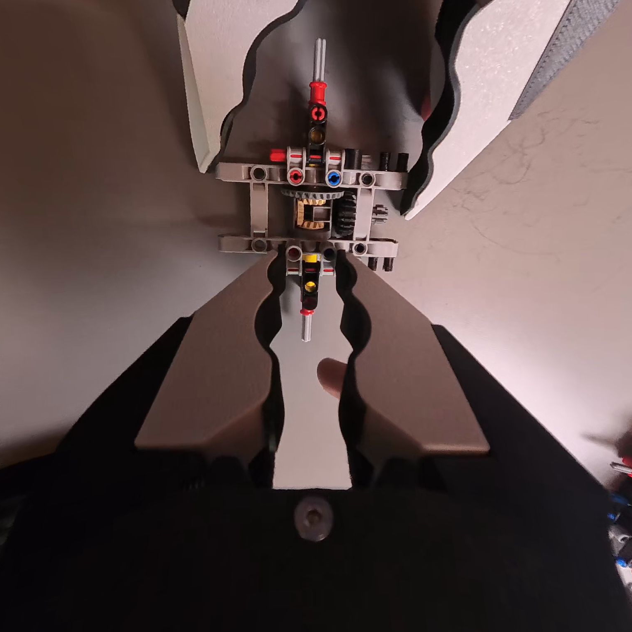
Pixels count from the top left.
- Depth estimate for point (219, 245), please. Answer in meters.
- approx. 0.156 m
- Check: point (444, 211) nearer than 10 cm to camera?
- no
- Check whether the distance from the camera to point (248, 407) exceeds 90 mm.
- no
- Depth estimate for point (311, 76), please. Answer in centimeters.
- approx. 14.2 cm
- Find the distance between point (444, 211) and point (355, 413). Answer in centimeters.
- approx. 13.6 cm
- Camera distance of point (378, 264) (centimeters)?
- approx. 17.8 cm
